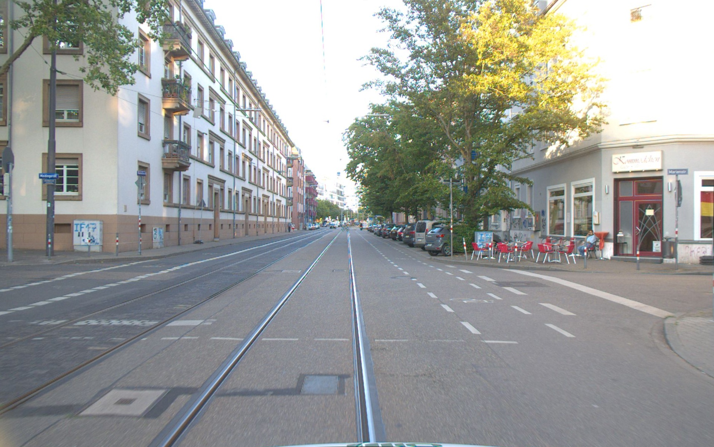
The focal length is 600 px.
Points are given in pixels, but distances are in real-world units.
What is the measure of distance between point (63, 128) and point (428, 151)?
78.4 ft

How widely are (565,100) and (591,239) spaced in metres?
5.70

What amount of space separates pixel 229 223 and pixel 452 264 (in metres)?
32.8

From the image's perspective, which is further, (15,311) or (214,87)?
(214,87)

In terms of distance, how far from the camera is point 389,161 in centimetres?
4386

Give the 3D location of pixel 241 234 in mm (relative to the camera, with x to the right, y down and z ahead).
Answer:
(-11867, 1311, 58595)

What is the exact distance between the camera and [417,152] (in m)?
43.0

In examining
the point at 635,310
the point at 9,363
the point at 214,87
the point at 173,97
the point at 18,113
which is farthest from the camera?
the point at 214,87

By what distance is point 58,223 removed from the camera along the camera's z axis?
26.7 m

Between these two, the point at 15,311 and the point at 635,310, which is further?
the point at 635,310

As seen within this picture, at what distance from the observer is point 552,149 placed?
1239 inches

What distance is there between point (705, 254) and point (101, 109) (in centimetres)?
2596

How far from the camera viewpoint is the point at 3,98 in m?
27.4

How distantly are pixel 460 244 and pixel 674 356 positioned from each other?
70.5ft

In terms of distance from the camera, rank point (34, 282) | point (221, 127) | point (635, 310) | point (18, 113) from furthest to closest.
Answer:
point (221, 127), point (18, 113), point (34, 282), point (635, 310)

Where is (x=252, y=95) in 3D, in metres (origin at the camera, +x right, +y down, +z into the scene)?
(-12.01, -12.92, 65.56)

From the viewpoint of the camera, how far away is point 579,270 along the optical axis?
20801 millimetres

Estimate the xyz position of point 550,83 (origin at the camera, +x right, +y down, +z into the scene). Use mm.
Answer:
(7474, -5175, 23918)

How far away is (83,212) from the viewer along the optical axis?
2724 centimetres

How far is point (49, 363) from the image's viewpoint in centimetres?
664

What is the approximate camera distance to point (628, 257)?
24104mm

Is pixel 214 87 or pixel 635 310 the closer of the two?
pixel 635 310

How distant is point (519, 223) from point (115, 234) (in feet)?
76.7
